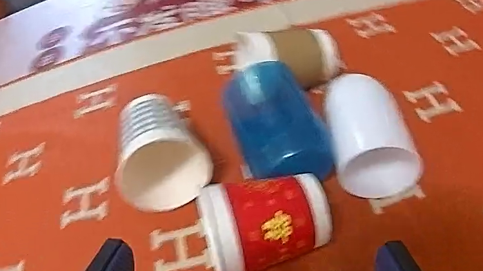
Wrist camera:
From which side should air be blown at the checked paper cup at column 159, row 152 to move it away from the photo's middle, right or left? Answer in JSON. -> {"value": "right"}
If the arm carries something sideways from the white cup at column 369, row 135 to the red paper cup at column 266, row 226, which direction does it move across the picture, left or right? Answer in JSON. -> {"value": "left"}
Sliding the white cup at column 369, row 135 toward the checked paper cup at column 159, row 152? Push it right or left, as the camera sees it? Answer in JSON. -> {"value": "left"}
